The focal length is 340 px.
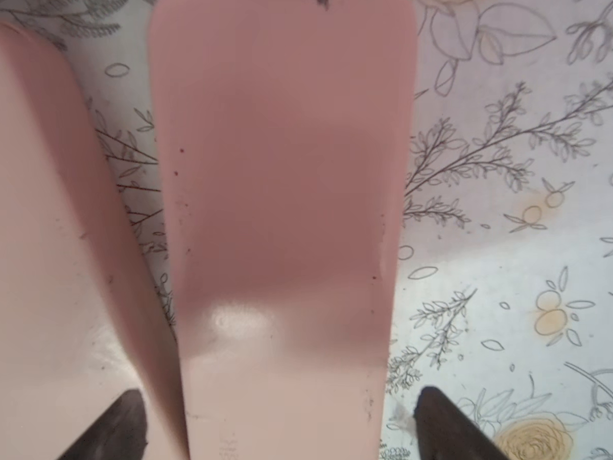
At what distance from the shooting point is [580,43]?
114 mm

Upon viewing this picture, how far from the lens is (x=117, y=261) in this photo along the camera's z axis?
0.109m

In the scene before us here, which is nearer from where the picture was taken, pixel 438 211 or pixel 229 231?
pixel 229 231

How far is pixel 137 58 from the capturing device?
10.2cm

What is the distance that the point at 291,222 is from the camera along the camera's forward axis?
0.091 metres

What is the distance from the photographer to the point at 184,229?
90 millimetres

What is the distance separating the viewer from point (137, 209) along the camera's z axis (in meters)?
0.117

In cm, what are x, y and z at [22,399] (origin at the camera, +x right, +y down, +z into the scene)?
(-9.2, 5.1, 10.5)

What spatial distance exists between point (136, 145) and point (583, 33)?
14.7 cm

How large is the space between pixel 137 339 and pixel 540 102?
0.502ft

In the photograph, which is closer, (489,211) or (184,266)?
(184,266)

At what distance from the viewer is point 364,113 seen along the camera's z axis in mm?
85

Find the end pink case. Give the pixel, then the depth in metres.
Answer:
(282, 180), 0.088 metres

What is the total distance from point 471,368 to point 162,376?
12.4 cm

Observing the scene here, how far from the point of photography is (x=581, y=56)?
0.377ft

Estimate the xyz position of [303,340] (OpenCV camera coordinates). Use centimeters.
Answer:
(-0.1, 3.0, 10.2)

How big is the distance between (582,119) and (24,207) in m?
0.176

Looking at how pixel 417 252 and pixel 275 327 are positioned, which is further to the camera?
pixel 417 252
